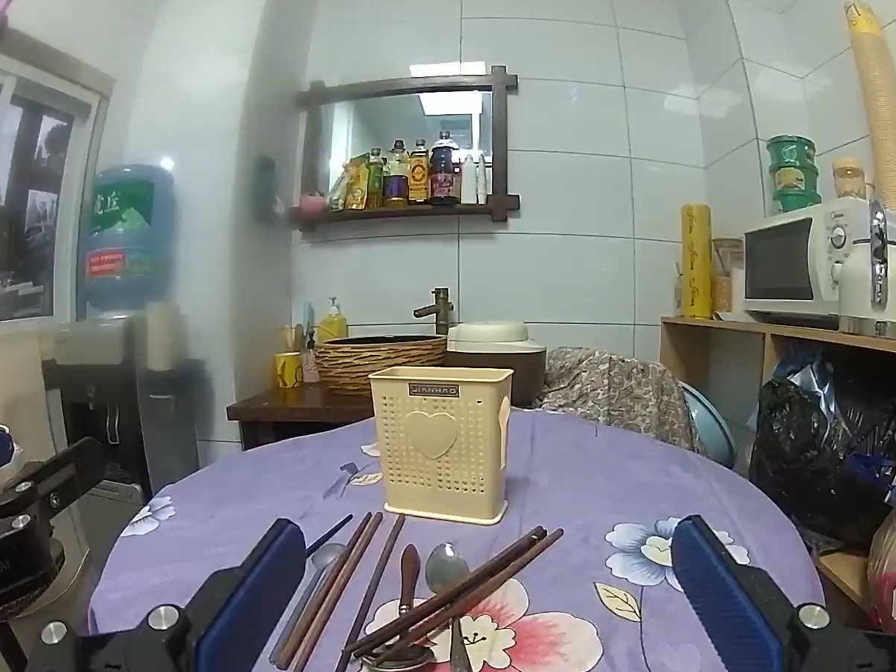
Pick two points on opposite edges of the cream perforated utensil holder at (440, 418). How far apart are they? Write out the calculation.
True size ≈ 13.5 cm
Edge pixels: (379, 444), (505, 447)
Size in pixels = √((505 - 379)² + (447 - 444)²) = 126 px
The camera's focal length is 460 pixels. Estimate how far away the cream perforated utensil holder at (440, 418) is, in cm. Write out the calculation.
Depth = focal length × true size / size in pixels = 460 × 13.5 / 126 = 49.3 cm
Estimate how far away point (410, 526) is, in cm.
45.9
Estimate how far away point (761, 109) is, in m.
1.004
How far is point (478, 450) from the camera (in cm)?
45.0
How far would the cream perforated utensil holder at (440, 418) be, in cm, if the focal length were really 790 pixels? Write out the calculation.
Depth = focal length × true size / size in pixels = 790 × 13.5 / 126 = 84.6 cm
